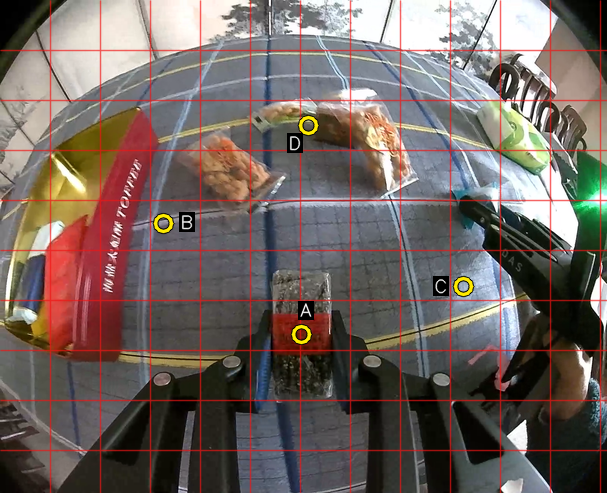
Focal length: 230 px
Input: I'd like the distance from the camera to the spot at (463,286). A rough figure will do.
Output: 0.16 m
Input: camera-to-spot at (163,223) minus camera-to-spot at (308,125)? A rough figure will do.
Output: -0.04 m
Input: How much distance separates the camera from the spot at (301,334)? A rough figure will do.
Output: 0.10 m
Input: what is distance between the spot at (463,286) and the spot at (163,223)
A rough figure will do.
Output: 0.25 m
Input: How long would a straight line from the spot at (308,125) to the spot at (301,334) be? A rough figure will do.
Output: 0.20 m
